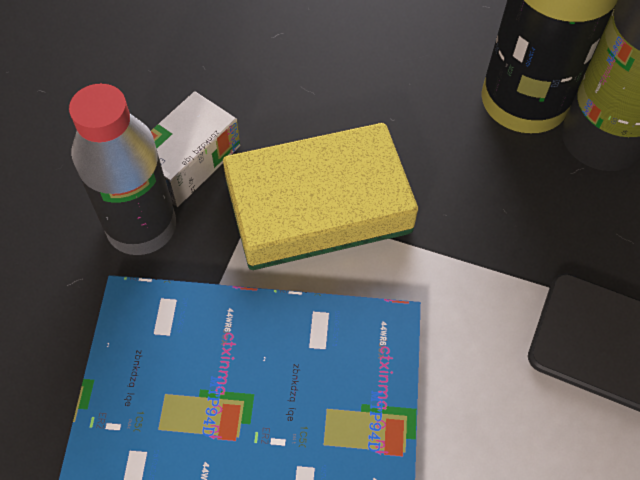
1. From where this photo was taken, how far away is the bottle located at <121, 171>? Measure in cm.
Roughly 45 cm from the viewpoint.
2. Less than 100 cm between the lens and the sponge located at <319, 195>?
yes
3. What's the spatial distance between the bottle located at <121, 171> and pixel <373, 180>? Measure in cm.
Best guess: 16 cm.
